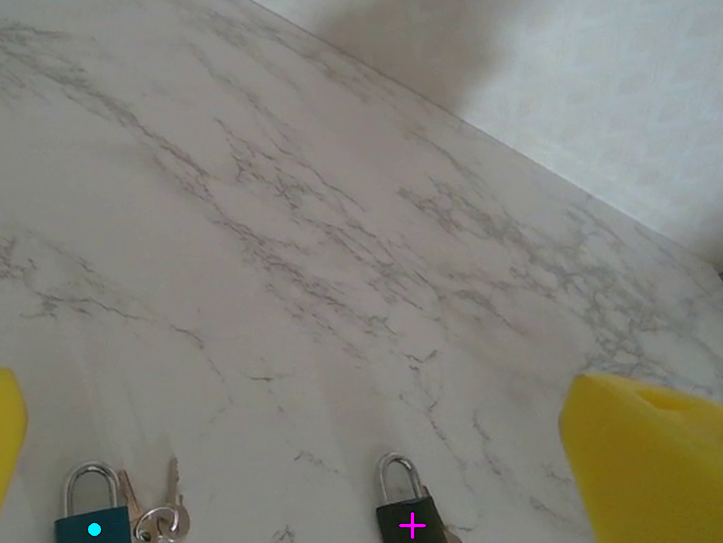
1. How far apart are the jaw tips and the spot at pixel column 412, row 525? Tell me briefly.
Around 18.9cm, I'd say.
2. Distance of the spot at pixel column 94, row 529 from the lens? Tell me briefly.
Roughly 18.2cm from the viewpoint.
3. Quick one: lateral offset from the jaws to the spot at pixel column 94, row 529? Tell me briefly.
6.8cm to the left.
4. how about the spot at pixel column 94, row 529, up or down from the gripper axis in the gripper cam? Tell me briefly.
Needs to go down.
